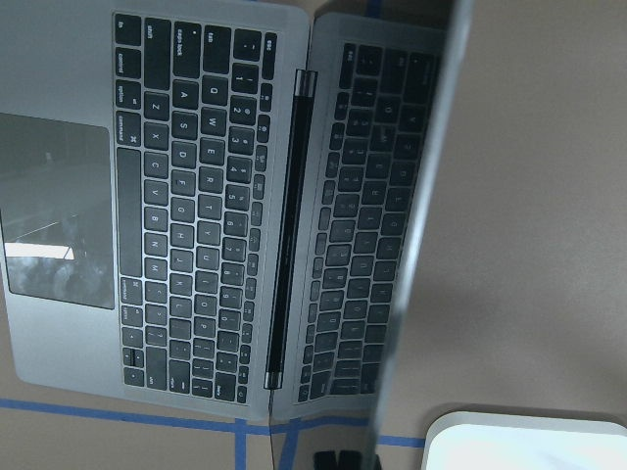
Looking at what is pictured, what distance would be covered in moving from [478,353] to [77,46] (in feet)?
1.17

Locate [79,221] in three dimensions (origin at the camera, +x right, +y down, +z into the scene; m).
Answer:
(-0.163, -0.011, 0.317)

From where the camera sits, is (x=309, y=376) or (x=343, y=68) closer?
(x=343, y=68)

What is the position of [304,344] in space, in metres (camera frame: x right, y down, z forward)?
(-0.007, 0.083, 0.351)

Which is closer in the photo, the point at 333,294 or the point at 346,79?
the point at 346,79

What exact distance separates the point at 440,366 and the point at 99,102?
1.030 ft

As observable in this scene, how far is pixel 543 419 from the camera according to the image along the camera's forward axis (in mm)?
373

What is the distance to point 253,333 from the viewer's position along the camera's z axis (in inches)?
13.59

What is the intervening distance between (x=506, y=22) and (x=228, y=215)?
0.701 ft

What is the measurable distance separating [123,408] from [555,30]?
0.43 meters

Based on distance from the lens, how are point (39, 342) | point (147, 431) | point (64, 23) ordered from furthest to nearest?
1. point (147, 431)
2. point (39, 342)
3. point (64, 23)

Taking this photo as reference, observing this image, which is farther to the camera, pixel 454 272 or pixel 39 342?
pixel 39 342

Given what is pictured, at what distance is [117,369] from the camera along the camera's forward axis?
1.200 feet

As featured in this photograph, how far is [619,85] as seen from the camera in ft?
0.94

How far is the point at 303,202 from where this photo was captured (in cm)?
31.0

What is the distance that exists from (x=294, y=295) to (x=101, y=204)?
148 millimetres

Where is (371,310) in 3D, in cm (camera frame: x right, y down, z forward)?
(4.4, 5.6, 34.5)

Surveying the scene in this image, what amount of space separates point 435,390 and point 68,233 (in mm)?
307

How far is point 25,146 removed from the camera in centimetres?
30.2

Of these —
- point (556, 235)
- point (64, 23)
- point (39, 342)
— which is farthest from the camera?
point (39, 342)

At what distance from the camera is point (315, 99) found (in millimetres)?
286

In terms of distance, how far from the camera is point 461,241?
32.7 cm

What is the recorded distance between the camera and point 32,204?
317 mm
